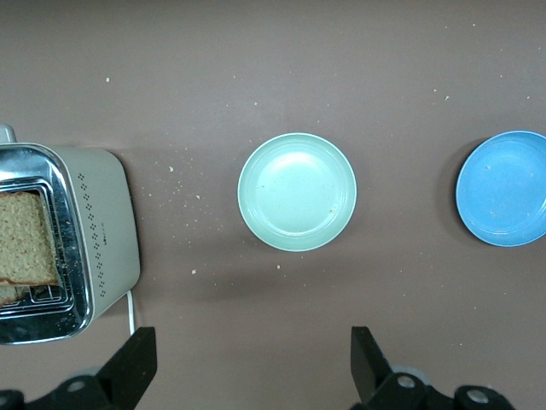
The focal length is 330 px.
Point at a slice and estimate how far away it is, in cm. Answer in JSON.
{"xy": [27, 255], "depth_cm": 38.5}
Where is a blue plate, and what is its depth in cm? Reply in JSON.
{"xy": [501, 184], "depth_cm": 56.8}
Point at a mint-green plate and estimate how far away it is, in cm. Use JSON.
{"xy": [296, 192], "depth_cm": 56.9}
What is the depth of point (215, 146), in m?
0.562
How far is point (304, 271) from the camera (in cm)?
59.6
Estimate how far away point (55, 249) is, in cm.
39.8
